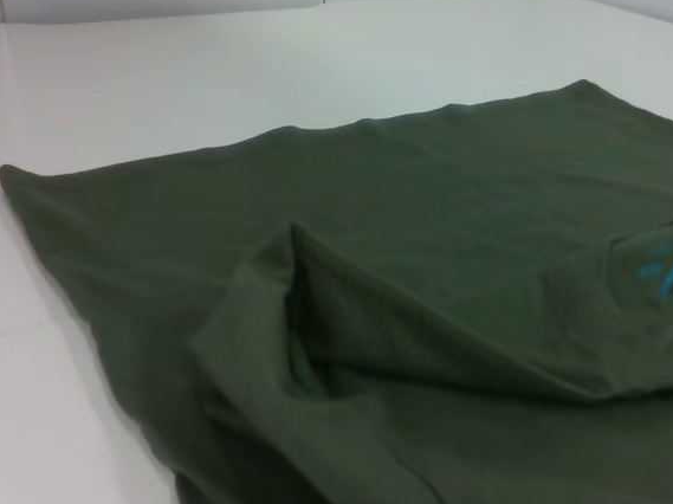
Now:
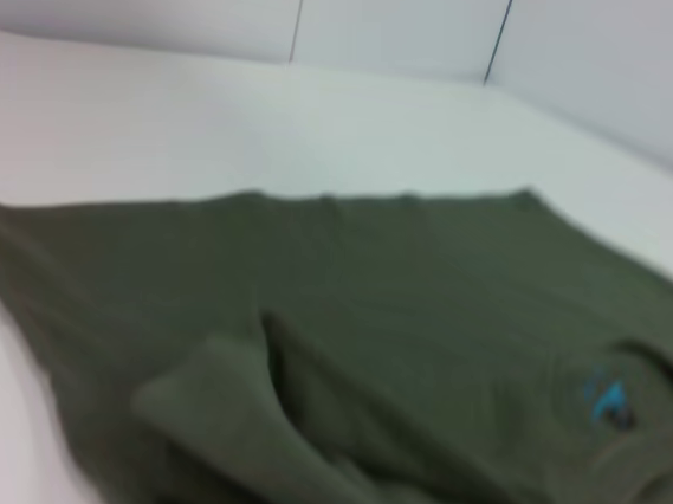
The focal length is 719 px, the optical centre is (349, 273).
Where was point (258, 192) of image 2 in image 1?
[291, 129]
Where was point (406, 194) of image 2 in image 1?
[449, 107]
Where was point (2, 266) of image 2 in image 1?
[43, 234]
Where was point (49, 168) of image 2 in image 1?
[82, 138]
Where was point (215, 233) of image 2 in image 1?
[251, 174]
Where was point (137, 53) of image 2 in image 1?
[162, 18]
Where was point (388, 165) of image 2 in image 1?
[428, 82]
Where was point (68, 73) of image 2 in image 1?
[95, 48]
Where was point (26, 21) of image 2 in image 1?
[50, 6]
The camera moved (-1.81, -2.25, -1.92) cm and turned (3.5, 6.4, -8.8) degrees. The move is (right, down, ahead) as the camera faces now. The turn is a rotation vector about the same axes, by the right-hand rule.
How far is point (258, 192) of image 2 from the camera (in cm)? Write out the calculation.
Match in image 1: (291, 129)
Lens distortion: small
With the camera's turn undone = (291, 129) rotated by (-3.5, -6.4, 8.8) degrees = (230, 159)
Disparity in y = 159 − 192 = -33 px
Pixels from centre = 159 − 273 = -114 px
Depth = (focal length × move down − pixels from centre × move ahead) ÷ disparity = (719 × (-2.25) − (-114) × (-1.92)) ÷ (-33) = (-1617.75 − 218.88) ÷ (-33) = -1836.63 ÷ (-33) = 55.7 cm
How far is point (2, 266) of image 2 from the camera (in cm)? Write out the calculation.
Match in image 1: (43, 234)
Lens distortion: small
With the camera's turn undone = (43, 234) rotated by (-3.5, -6.4, 8.8) degrees = (-49, 222)
Disparity in x = -49 − 2 = -51 px
Pixels from centre = -49 − 349 = -398 px
Depth = (focal length × move right − pixels from centre × move ahead) ÷ disparity = (719 × (-1.81) − (-398) × (-1.92)) ÷ (-51) = (-1301.39 − 764.16) ÷ (-51) = -2065.55 ÷ (-51) = 40.5 cm
